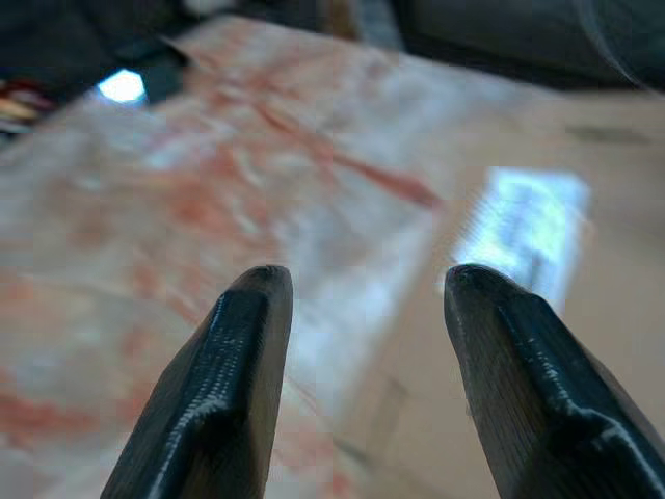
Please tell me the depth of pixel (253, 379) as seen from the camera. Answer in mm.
61 mm
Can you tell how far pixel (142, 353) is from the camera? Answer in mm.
268 mm
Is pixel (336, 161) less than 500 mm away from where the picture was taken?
yes
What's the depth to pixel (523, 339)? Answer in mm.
66 mm
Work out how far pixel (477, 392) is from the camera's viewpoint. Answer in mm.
82 mm
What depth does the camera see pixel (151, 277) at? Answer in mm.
311 mm
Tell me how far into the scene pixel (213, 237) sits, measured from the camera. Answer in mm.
315 mm
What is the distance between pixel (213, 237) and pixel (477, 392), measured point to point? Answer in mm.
264 mm
